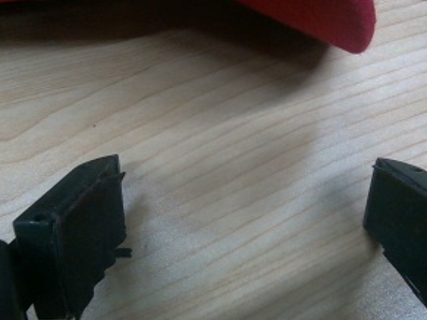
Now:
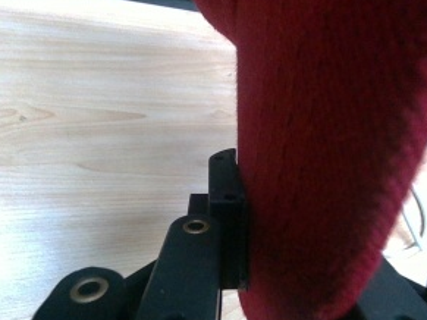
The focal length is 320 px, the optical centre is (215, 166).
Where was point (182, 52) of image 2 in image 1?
out of view
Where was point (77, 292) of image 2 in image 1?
on the gripper
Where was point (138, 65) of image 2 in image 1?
out of view
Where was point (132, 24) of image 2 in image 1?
out of view
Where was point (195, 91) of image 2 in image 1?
out of view
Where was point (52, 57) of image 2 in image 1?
out of view
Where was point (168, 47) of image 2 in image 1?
out of view
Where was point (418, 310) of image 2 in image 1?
on the gripper
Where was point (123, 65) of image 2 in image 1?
out of view
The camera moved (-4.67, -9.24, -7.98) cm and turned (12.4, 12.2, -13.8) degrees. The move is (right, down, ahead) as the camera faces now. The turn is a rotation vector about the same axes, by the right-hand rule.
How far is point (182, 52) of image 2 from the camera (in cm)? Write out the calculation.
Match in image 1: out of view, so can't triangulate
Estimated depth ≈ 34.8 cm
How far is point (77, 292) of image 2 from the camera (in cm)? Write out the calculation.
Match in image 1: it moves with the camera, so can't triangulate
Estimated depth ≈ 5.8 cm
